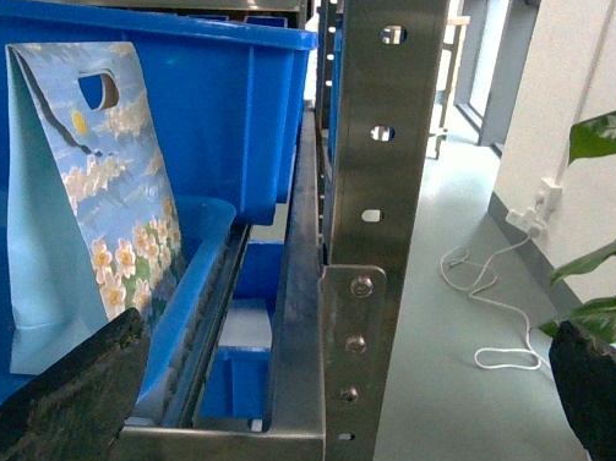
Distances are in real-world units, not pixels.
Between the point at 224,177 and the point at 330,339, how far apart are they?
0.179 meters

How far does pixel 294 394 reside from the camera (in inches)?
8.57

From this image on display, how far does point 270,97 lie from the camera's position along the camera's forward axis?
0.399 m

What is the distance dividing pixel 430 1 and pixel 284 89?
0.195m

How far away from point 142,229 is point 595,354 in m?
0.243

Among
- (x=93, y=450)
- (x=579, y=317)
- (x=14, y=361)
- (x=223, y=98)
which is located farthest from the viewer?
(x=579, y=317)

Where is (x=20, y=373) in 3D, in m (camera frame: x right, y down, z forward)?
(-0.139, 0.069, 0.239)

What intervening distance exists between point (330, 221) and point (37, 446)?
23.5 cm

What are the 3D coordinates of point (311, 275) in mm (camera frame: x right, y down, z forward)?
(3, 29, 316)

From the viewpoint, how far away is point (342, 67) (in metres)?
0.240

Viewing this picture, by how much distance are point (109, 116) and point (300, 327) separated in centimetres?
14.8

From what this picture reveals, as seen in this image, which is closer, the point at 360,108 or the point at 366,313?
the point at 360,108

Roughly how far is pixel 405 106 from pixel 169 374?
0.176m

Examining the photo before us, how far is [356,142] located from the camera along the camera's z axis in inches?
10.14

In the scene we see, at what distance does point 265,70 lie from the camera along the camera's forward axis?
38.9cm

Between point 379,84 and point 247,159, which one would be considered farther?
point 247,159

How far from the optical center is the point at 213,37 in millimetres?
373

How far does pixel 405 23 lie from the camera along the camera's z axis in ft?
0.742

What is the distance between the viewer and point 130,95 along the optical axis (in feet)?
0.919

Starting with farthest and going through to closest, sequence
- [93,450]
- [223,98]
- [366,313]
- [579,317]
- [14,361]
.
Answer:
[579,317], [223,98], [366,313], [14,361], [93,450]

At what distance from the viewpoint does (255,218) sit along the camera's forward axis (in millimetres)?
446

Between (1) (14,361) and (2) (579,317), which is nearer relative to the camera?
(1) (14,361)

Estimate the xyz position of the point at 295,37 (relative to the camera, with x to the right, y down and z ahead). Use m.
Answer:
(-0.009, -0.151, 0.377)
